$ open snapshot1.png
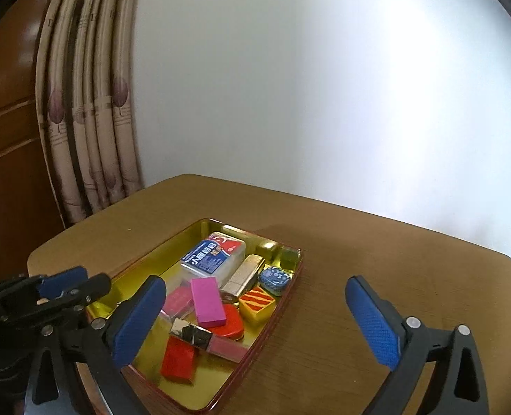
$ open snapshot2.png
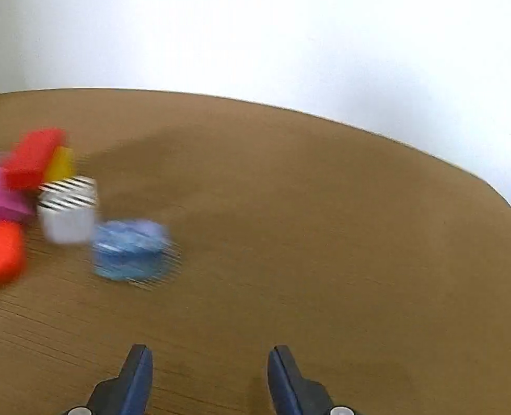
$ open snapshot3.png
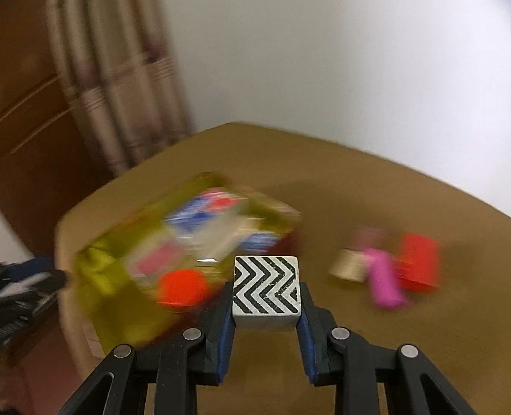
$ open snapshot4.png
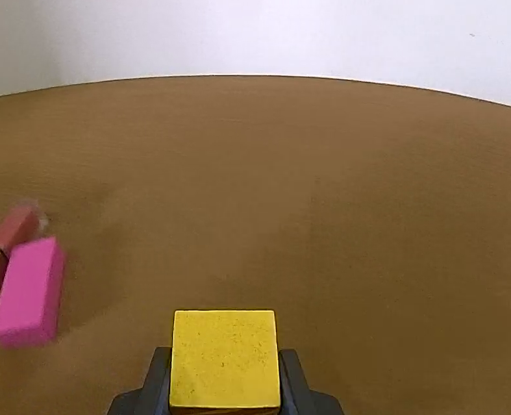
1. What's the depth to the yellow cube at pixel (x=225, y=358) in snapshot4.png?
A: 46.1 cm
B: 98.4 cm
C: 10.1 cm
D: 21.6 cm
C
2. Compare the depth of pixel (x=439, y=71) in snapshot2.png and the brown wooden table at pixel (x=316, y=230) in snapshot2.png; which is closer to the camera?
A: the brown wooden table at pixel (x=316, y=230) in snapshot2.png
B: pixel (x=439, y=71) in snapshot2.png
A
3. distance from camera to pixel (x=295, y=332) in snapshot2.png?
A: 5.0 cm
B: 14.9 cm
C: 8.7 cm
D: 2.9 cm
B
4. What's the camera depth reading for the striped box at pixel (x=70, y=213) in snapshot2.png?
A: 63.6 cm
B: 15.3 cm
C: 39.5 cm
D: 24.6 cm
B
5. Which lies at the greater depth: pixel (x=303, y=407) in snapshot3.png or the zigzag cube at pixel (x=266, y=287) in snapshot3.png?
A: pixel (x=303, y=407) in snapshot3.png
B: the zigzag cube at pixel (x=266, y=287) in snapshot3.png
A
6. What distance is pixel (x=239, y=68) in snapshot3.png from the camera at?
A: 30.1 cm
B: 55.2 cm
B
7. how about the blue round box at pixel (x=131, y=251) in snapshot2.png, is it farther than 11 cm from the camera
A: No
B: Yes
B
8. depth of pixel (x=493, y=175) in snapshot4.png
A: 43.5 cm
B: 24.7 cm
B
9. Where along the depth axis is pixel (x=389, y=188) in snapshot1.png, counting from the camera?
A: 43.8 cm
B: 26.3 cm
A
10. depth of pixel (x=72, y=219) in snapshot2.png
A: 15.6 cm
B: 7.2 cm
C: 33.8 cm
A
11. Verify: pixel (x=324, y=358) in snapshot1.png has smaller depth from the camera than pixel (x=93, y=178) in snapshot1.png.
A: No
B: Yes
B
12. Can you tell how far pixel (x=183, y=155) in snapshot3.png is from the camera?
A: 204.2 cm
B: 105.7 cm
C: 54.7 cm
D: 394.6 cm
C
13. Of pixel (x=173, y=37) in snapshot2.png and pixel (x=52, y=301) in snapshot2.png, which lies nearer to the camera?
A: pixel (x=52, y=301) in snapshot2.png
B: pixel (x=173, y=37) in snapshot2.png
A
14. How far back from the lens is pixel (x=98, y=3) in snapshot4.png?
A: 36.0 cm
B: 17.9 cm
A
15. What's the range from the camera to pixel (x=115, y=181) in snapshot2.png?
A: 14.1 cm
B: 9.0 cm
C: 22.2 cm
C
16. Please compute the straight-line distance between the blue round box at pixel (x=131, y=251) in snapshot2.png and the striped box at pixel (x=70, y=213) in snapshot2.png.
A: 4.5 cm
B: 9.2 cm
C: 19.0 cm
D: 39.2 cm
A
